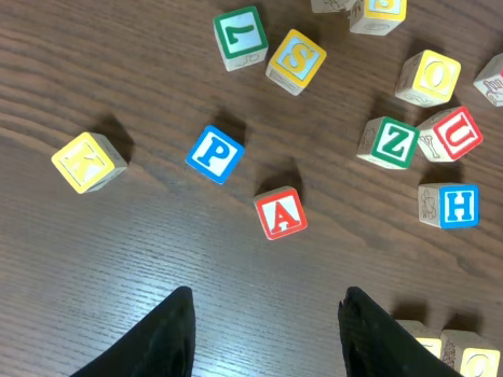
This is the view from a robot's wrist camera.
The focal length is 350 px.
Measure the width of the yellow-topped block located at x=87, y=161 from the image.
About 3.6 cm.
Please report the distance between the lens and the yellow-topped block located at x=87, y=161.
About 22.8 cm.
